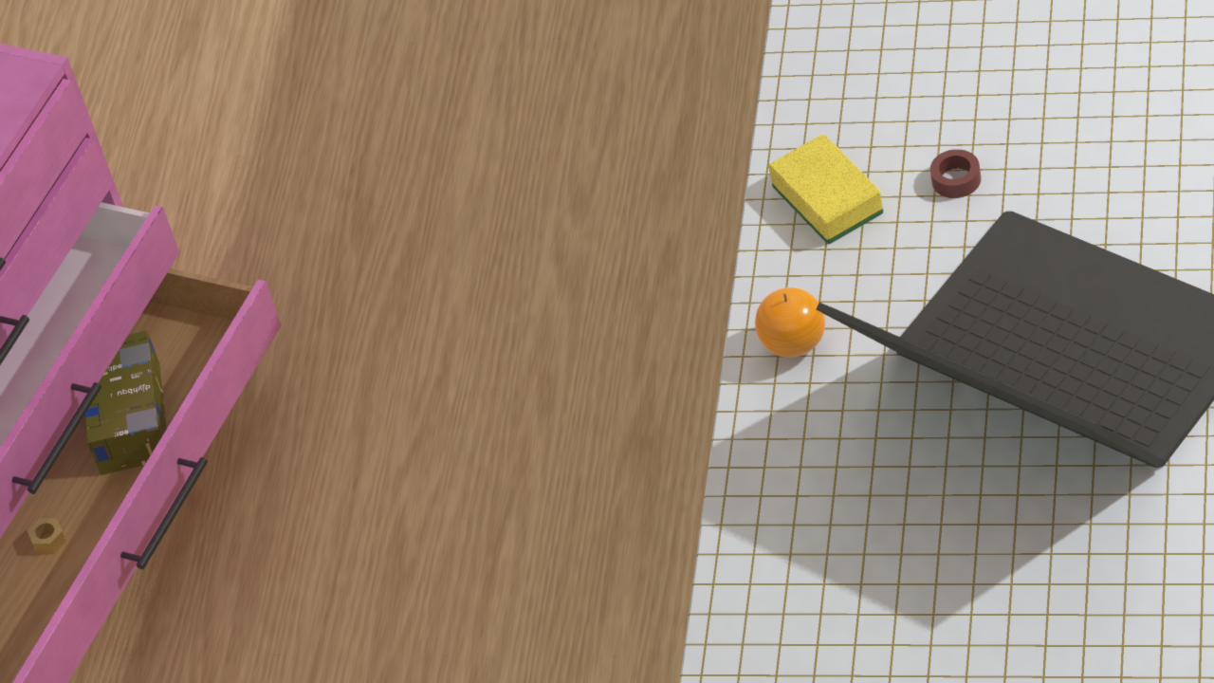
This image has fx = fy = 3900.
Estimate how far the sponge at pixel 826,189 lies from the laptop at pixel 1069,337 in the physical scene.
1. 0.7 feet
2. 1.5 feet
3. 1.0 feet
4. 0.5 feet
3
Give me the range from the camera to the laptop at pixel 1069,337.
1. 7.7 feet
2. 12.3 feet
2
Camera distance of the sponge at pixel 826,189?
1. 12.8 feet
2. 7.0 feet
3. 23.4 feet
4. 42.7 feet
1
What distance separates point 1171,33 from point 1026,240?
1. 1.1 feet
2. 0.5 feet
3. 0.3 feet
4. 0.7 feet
1
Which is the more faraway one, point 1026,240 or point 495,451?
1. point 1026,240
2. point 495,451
2
